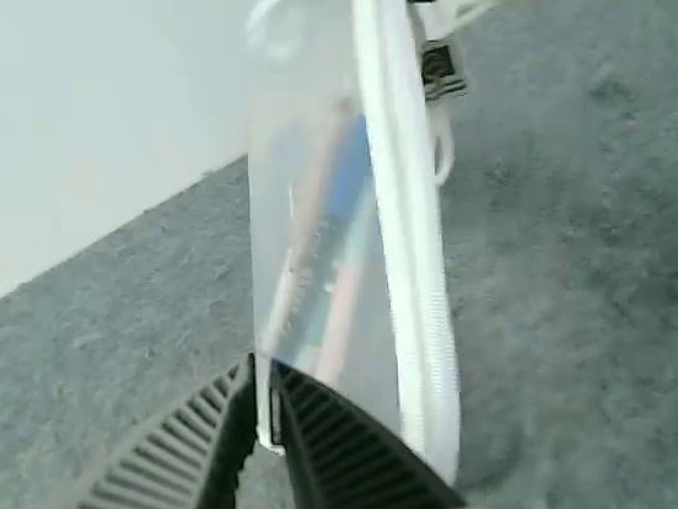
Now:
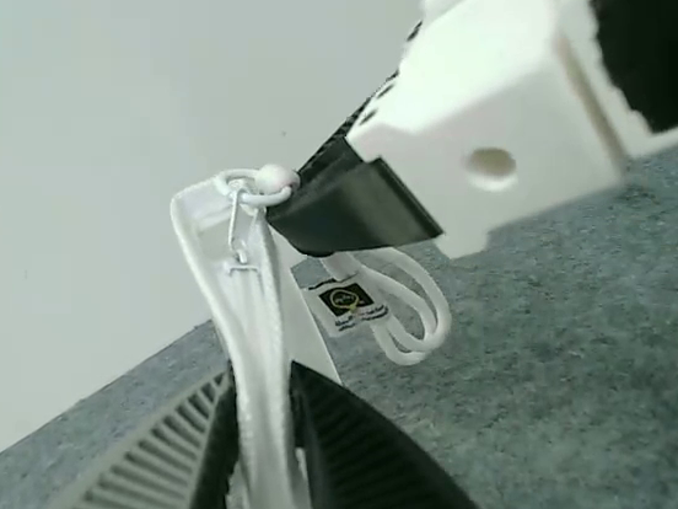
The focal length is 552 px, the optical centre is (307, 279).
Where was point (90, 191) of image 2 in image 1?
[23, 62]
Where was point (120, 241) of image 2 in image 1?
[61, 123]
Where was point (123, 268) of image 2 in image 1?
[64, 154]
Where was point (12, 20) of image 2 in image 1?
out of view
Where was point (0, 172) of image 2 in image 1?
out of view
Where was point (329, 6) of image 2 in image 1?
out of view
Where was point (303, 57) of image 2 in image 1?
out of view
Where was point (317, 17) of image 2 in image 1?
out of view
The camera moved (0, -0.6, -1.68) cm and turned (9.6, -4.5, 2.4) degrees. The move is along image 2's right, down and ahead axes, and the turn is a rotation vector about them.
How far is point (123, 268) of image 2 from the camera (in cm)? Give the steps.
Same point in image 1: (64, 154)
Lens distortion: small
Without the rotation = (64, 154) rotated by (-9.6, 4.5, -2.4) degrees = (116, 260)
Shift in y = 260 - 268 = -8 px, too small to triangulate
Depth by eye ≈ 50.7 cm
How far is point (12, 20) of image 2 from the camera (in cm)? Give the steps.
Same point in image 1: out of view, so can't triangulate
Depth by eye ≈ 40.8 cm
